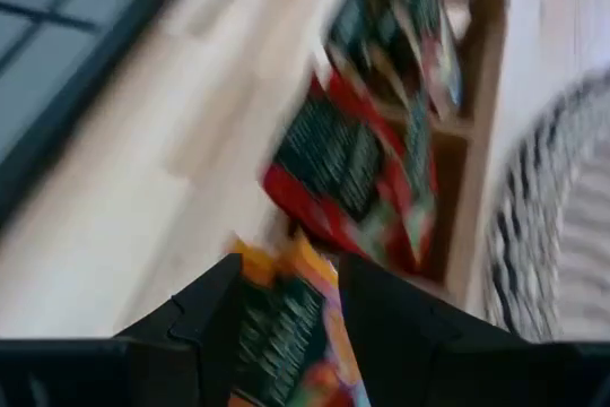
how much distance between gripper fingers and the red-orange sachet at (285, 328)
approx. 0.024 metres
